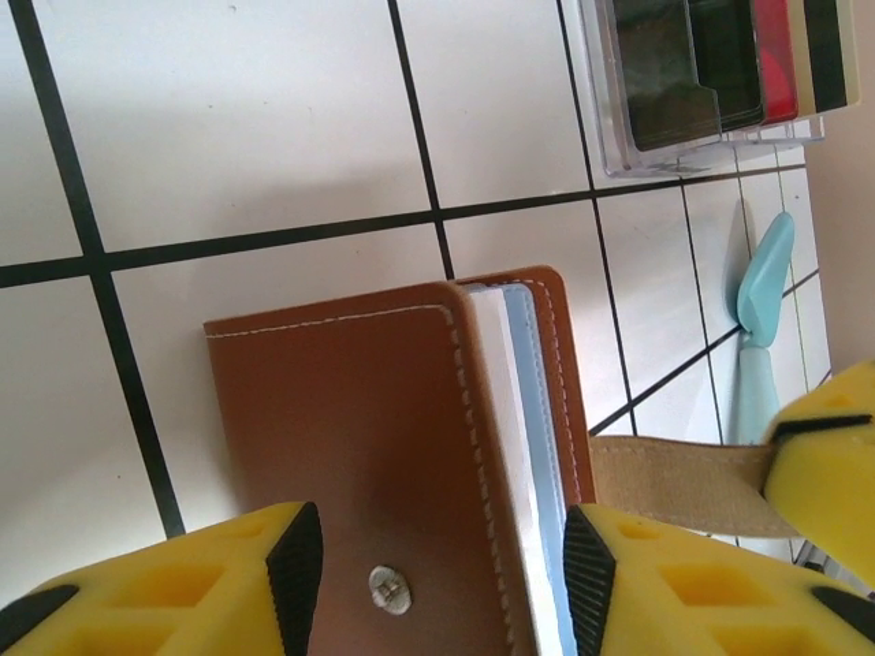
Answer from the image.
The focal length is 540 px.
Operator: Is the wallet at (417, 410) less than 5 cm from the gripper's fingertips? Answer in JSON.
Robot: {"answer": true}
